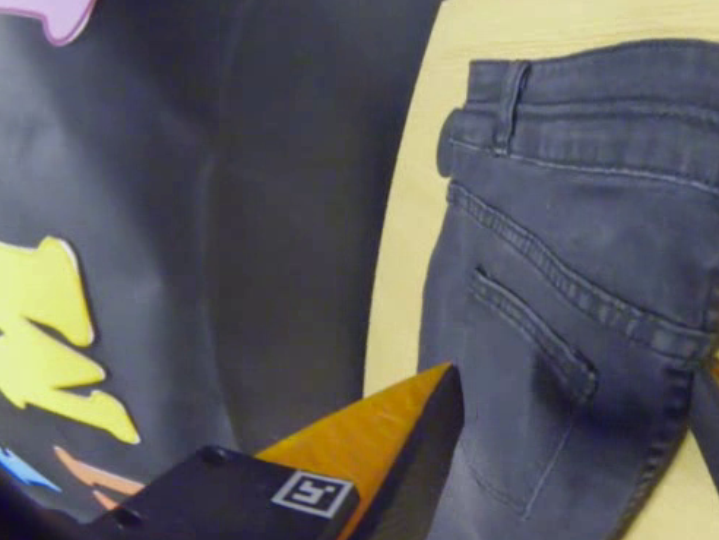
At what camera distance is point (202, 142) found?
46.0 cm

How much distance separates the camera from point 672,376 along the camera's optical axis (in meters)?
0.12

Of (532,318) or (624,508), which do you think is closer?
(624,508)

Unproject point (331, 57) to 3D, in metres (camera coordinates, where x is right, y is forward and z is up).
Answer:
(-0.047, 0.451, 0.242)

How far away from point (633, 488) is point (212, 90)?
48.8 centimetres

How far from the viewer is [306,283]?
55.4 centimetres

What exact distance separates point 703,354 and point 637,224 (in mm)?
53

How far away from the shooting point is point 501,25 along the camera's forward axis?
27.5 cm

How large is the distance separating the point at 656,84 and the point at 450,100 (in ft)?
0.84

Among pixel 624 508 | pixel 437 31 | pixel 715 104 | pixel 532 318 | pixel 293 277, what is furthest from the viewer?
pixel 293 277

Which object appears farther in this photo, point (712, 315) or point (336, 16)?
point (336, 16)

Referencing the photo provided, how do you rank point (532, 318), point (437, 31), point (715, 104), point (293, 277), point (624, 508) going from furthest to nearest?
point (293, 277) > point (437, 31) > point (532, 318) > point (624, 508) > point (715, 104)

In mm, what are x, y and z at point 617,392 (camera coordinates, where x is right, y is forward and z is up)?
(83, 140, -52)

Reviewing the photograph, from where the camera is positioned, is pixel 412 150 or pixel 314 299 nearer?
pixel 412 150

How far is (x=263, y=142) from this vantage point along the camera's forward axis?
0.47 metres

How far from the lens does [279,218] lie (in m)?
0.52

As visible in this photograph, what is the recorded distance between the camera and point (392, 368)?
49.5 cm

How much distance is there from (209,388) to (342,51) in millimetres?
478

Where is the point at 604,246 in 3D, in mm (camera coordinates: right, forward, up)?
(84, 145, 8)

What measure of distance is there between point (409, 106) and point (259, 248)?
0.24 m

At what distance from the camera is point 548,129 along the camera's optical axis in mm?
179

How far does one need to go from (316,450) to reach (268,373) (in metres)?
0.50

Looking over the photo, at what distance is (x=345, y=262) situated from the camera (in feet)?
1.83
